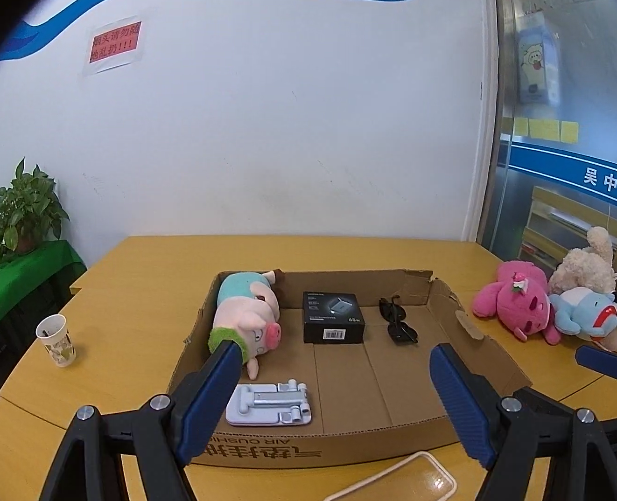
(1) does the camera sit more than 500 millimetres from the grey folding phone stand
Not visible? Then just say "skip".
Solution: Nope
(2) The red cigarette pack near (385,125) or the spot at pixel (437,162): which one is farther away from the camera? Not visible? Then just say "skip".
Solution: skip
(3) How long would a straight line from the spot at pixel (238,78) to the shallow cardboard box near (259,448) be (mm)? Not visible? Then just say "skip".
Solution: 944 millimetres
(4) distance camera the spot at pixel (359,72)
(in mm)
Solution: 798 millimetres
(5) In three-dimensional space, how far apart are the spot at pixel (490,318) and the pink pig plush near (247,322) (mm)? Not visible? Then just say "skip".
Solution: 529 millimetres
